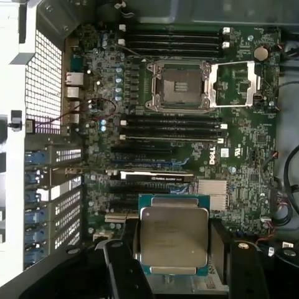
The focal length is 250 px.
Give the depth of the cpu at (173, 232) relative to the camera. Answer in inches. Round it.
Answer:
Maybe 6 inches.
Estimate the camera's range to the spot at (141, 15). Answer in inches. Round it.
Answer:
Somewhere near 14 inches.
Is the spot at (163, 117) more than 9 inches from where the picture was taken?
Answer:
Yes.
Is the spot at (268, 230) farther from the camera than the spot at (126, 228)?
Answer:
Yes.
